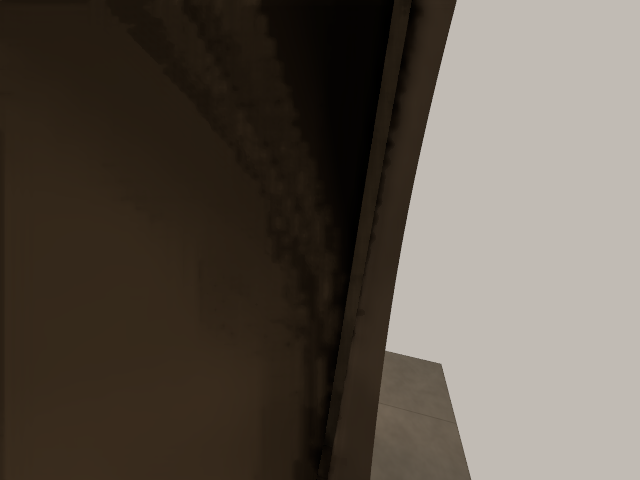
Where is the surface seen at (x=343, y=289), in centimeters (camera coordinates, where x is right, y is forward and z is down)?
(6.9, 82.5, 14.6)

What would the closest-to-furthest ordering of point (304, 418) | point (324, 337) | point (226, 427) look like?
point (226, 427) < point (304, 418) < point (324, 337)

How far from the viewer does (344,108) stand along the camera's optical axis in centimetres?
28.9

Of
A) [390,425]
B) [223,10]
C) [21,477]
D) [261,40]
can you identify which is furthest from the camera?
[390,425]

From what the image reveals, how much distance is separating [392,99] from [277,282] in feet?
3.046

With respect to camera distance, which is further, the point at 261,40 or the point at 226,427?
the point at 226,427

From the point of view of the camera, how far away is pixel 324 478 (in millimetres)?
1332

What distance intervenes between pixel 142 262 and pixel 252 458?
0.175 metres

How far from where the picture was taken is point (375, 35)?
1.536 feet

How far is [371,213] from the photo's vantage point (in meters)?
1.042

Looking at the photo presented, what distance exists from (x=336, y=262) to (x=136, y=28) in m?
0.444

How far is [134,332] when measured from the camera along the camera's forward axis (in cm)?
6.3

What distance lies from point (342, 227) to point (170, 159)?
0.423m

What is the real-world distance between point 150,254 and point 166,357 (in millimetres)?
31

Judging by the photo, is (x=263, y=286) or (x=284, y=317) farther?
(x=284, y=317)

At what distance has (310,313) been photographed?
0.302 meters

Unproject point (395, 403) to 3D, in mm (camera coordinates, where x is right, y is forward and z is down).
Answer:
(478, 1764, 1034)

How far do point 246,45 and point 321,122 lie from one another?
0.119 metres

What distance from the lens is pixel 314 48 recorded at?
15.6 cm

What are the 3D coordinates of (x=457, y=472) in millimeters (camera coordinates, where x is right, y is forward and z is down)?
(700, 1420, 1184)

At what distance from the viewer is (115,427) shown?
6.2 centimetres

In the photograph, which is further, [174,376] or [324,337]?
[324,337]

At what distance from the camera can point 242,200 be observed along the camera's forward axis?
0.103 meters
